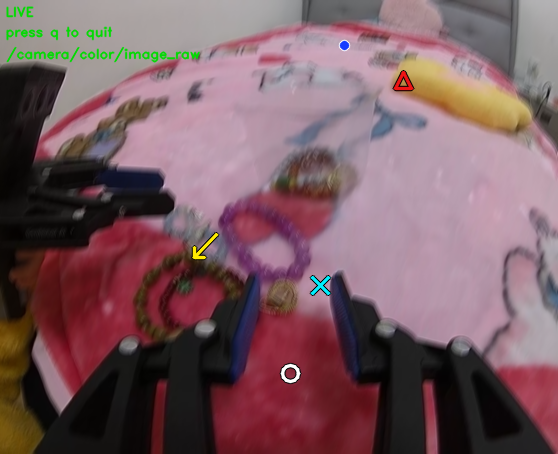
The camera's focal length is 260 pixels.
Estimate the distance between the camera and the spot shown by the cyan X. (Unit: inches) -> Approx. 5.8 inches.
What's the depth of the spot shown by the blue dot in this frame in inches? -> Approx. 32.5 inches.
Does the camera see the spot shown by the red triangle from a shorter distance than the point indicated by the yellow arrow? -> No.
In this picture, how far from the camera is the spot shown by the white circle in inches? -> Approx. 4.4 inches.
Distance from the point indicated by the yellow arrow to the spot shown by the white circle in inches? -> Approx. 3.6 inches.
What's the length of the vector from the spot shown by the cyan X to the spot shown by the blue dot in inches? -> Approx. 41.2 inches.
